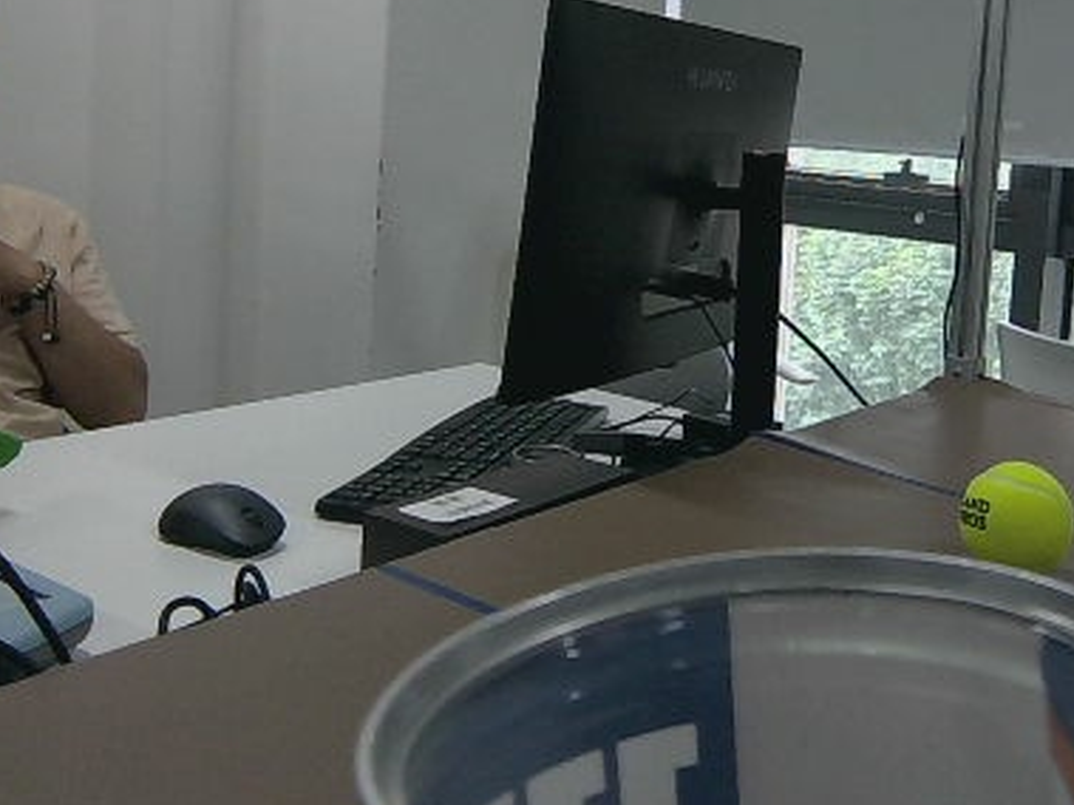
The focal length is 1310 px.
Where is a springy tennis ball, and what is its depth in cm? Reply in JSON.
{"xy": [1013, 508], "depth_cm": 77.6}
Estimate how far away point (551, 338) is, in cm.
102.5
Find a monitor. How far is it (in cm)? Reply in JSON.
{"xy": [658, 134], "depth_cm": 113.5}
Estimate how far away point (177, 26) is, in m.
2.43
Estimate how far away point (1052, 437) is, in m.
1.13
